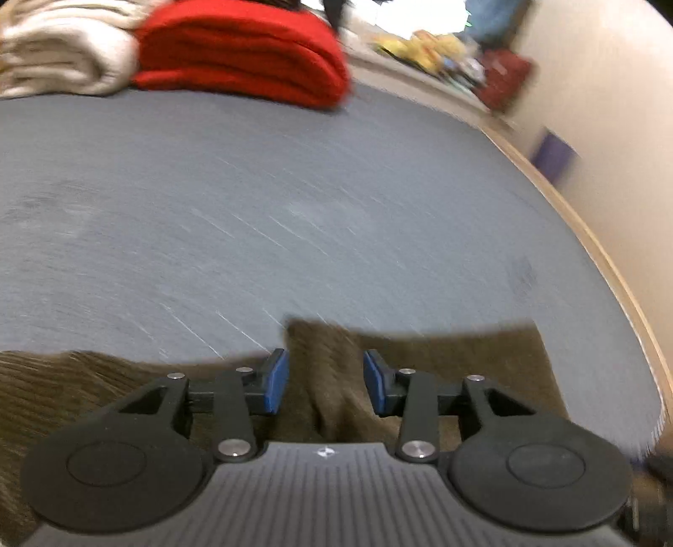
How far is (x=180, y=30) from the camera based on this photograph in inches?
18.59

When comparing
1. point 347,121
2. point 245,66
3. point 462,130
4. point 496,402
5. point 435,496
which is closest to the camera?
point 435,496

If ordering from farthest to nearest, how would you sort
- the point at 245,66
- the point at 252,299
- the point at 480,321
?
1. the point at 245,66
2. the point at 480,321
3. the point at 252,299

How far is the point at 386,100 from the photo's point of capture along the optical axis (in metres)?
1.023

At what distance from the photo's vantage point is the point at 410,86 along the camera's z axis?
44.56 inches

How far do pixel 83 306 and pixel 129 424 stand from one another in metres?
0.236

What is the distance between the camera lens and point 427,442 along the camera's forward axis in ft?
0.208

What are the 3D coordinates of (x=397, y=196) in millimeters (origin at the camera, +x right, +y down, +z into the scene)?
(117, -142, 510)

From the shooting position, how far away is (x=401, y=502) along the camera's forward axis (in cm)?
4.6

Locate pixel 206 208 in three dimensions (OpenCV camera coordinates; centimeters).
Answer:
(-14.6, -8.6, 35.2)

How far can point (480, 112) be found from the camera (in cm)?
120.5

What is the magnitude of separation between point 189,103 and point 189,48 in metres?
0.149

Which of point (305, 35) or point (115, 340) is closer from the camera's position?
point (115, 340)

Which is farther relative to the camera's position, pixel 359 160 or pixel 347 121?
pixel 347 121

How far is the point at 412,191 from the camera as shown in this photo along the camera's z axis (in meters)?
0.543

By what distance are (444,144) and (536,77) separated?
85.5 centimetres

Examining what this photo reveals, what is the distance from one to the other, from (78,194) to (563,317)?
2.533 feet

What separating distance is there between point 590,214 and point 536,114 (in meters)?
0.572

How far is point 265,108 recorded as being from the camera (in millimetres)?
630

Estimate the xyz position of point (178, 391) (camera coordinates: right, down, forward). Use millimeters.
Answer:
(-45, 33, 82)

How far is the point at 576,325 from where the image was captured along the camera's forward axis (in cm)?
43.5

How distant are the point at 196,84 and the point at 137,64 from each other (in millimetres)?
178

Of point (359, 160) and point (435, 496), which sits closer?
point (435, 496)
